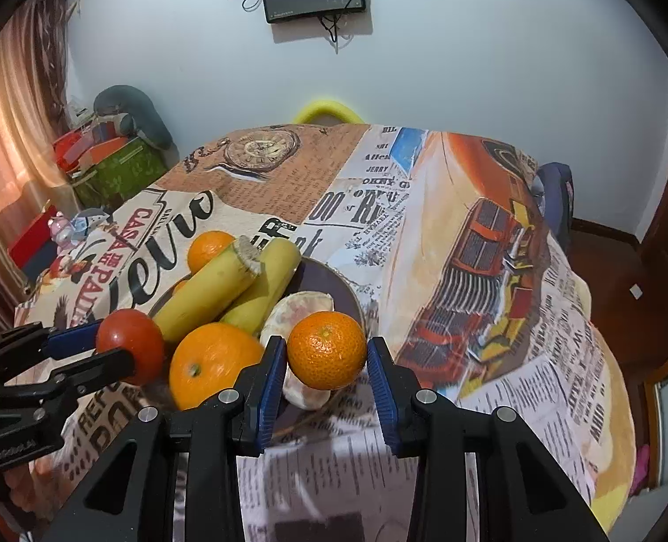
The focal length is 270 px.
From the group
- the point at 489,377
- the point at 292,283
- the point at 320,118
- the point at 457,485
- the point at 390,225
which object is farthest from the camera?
the point at 320,118

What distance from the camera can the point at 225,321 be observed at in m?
0.190

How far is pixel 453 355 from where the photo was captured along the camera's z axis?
0.181 meters

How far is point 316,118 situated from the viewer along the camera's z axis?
1059mm

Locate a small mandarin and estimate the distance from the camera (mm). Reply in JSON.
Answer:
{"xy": [327, 351], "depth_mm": 106}

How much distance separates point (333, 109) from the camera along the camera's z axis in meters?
1.020

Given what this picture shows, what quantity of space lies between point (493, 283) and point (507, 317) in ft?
0.135

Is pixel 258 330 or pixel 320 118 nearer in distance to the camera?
pixel 258 330

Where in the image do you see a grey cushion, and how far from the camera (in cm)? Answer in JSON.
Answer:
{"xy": [129, 115], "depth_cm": 95.6}

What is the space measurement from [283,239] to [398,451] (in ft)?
0.695

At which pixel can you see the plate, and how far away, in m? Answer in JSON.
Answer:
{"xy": [337, 283], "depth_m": 0.240}

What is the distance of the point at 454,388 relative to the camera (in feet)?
0.535

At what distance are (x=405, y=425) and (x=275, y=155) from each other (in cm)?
44.3

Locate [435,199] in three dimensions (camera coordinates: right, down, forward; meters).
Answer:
(0.119, -0.085, 0.299)

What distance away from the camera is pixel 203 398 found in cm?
12.0

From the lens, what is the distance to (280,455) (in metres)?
0.145

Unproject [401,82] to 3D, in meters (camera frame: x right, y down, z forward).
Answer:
(0.284, -0.777, 0.902)

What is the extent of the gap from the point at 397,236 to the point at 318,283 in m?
0.097

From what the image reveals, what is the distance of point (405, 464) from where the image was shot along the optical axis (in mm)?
134

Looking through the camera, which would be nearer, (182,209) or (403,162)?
(182,209)
